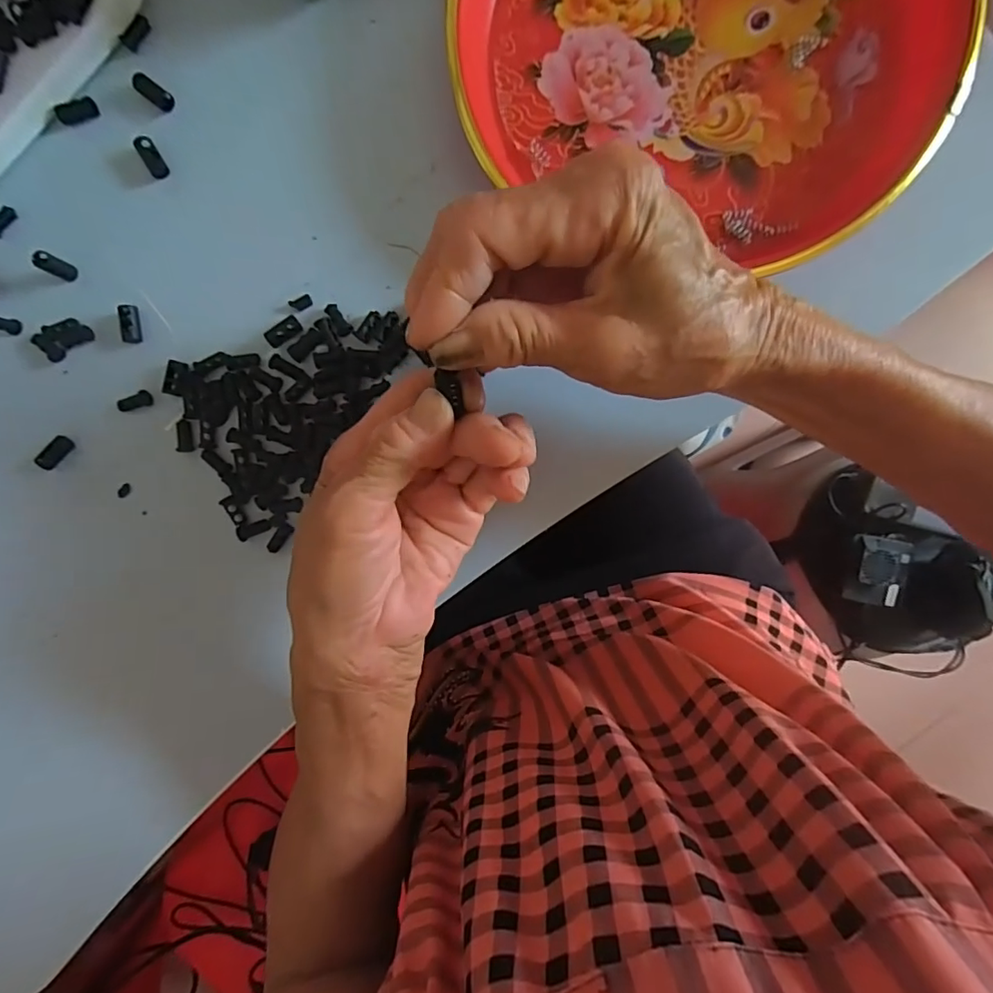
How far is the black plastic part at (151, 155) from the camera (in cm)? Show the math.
Endpoints: (138, 136), (164, 179)
Physical size ≈ 2.5 cm
Size in the image = √((164 − 138)² + (179 − 136)²) = 50 px
Focal length ≈ 530 px
Depth = focal length × physical size / size in the image = 530 × 2.5 / 50 = 26.5 cm
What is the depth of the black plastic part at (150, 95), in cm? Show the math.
Endpoints: (132, 76), (173, 108)
Physical size ≈ 2.6 cm
Size in the image = √((173 − 132)² + (108 − 76)²) = 52 px
Depth = focal length × physical size / size in the image = 530 × 2.6 / 52 = 26.5 cm
